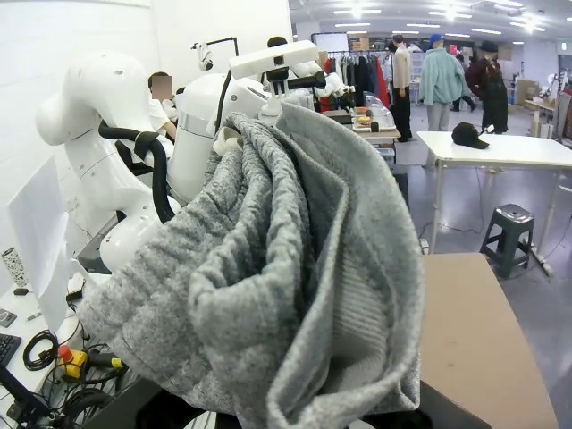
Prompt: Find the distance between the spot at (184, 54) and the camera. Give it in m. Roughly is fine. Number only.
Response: 3.9

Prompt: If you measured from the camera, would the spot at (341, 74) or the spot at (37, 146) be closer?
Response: spot at (37, 146)

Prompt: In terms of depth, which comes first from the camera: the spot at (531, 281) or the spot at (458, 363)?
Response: spot at (458, 363)

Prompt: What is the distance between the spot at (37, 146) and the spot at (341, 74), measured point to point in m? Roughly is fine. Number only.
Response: 3.5

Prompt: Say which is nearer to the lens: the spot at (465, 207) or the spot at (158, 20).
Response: spot at (465, 207)

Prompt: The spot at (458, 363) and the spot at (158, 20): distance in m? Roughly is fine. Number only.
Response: 4.9

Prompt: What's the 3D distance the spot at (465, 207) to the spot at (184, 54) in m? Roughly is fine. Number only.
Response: 4.0

